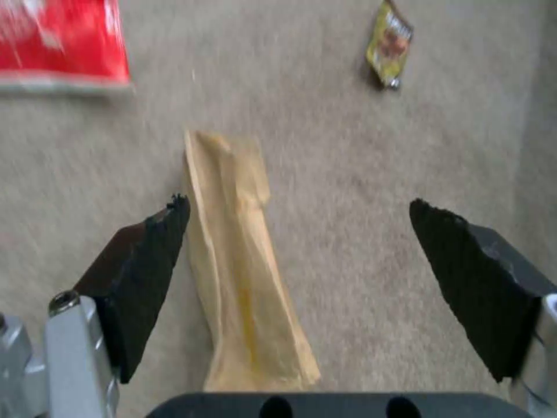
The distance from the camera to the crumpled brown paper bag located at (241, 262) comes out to 21 cm.
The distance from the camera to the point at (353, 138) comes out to 37 cm.
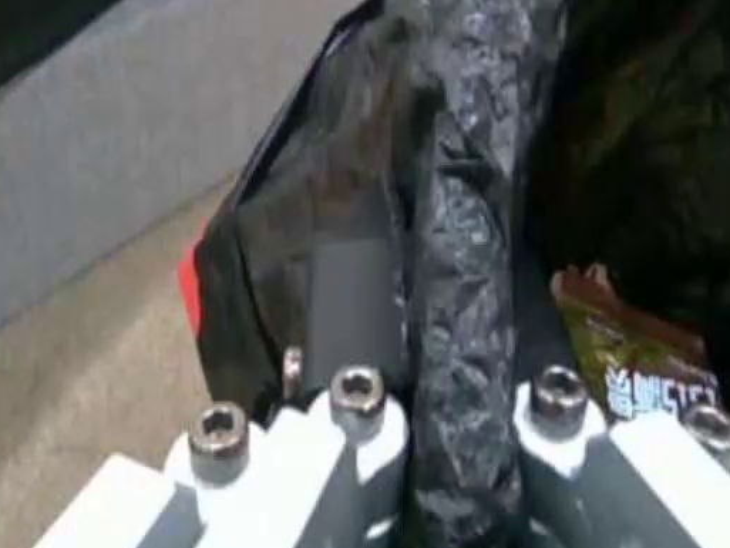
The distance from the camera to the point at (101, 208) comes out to 57 cm.
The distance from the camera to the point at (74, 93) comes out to 49 cm.
